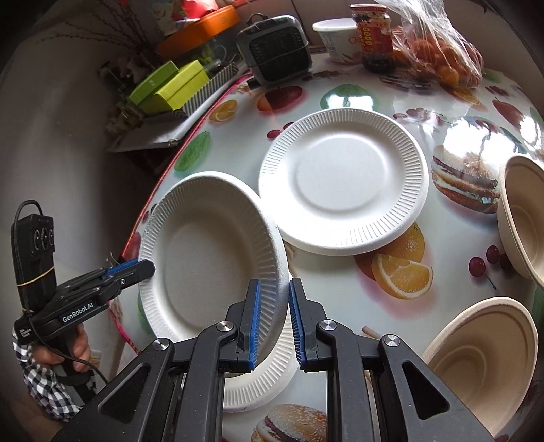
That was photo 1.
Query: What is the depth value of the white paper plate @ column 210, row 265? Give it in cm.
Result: 15.9
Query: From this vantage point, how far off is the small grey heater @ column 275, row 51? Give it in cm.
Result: 26.2
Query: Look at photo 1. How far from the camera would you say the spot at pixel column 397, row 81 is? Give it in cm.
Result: 23.0
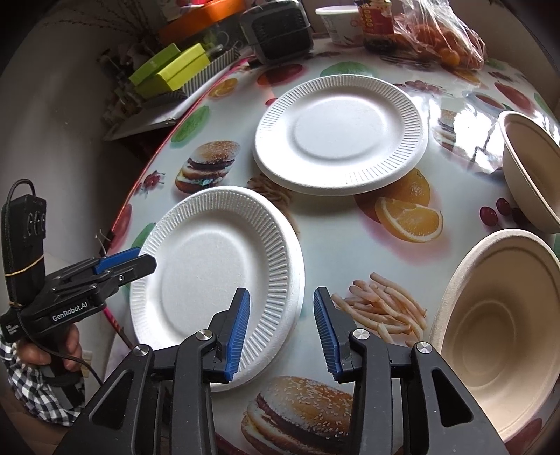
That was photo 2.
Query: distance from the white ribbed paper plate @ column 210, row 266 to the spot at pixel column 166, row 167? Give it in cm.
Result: 20.8
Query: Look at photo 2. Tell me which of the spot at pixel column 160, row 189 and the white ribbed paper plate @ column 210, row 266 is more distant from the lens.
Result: spot at pixel column 160, row 189
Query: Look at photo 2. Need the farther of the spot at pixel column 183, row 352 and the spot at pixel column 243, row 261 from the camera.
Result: spot at pixel column 243, row 261
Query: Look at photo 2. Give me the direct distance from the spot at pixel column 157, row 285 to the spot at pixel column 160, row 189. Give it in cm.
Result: 14.9
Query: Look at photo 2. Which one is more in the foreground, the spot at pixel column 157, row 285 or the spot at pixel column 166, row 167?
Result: spot at pixel column 157, row 285
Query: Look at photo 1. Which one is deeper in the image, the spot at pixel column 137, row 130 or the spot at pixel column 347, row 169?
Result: spot at pixel column 137, row 130
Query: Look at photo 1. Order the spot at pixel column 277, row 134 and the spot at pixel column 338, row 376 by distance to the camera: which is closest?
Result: spot at pixel column 338, row 376
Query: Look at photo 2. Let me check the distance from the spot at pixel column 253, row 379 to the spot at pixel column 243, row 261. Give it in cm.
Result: 9.1
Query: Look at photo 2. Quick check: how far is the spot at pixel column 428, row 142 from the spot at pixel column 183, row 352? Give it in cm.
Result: 23.8
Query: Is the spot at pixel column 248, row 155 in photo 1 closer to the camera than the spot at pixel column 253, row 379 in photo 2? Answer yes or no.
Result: No.
